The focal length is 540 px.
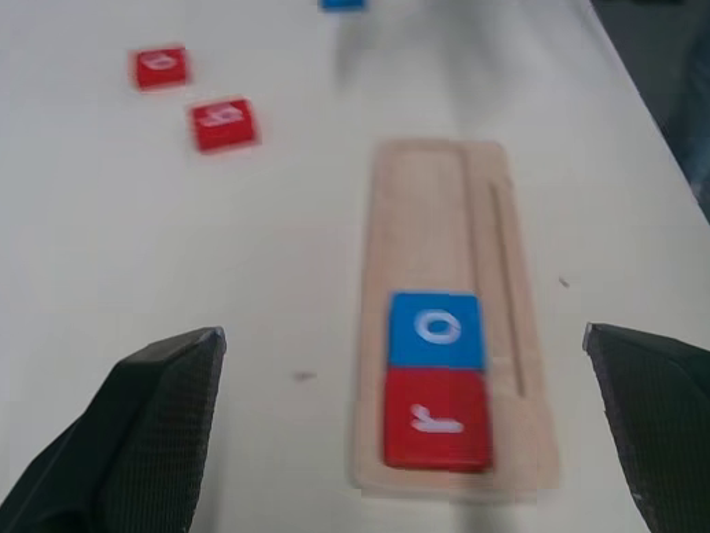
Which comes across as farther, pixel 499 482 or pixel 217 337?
pixel 499 482

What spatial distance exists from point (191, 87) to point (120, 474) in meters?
0.28

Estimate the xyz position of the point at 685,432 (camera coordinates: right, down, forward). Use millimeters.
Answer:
(46, 23, 71)

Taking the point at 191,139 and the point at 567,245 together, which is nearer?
the point at 567,245

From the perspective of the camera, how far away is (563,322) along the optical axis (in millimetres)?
189

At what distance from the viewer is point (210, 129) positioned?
257 millimetres

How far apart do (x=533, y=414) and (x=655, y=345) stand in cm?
8.7

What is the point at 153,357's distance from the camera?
0.265 ft

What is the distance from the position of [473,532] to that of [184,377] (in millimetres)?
101

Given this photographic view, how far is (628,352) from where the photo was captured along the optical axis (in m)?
0.09

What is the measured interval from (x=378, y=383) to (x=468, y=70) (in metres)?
0.21

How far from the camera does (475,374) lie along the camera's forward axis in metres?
0.16

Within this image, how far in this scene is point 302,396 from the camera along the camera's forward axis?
6.77 inches

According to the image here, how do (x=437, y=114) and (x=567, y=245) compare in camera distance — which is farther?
(x=437, y=114)

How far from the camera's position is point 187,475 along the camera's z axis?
81 mm

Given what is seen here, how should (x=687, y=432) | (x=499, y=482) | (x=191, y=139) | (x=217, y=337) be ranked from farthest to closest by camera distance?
(x=191, y=139)
(x=499, y=482)
(x=217, y=337)
(x=687, y=432)

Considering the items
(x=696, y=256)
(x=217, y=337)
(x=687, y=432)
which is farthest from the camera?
(x=696, y=256)

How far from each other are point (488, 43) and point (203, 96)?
0.573ft

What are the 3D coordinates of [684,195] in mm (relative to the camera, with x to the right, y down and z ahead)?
(147, -32, 237)

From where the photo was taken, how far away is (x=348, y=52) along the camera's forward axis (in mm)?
328

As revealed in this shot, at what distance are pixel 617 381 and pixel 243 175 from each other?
196 mm

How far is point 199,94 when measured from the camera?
0.30 metres

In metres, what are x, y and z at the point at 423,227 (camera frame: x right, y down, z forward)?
(0.029, -0.016, 0.223)
